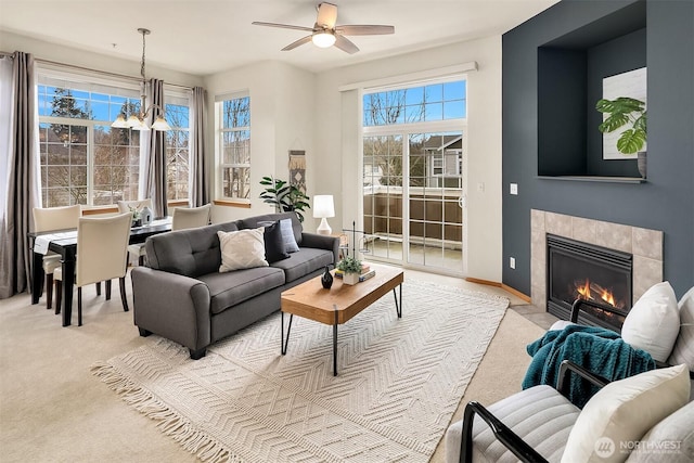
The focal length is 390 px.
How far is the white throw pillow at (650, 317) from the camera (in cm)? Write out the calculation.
Edge pixels: (669, 283), (632, 347)
Real size: about 33.8 cm
Size in pixels = sqrt((669 - 632)^2 + (347 - 283)^2) = 74 px
Distance = focal length * real size / size in pixels = 390 * 33.8 / 74 = 178.1 cm
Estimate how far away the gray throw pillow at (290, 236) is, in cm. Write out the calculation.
Edge pixels: (283, 219), (292, 252)
Real size: about 38.8 cm
Size in pixels = sqrt((292 - 283)^2 + (252 - 219)^2) = 34 px
Distance = focal length * real size / size in pixels = 390 * 38.8 / 34 = 445.1 cm
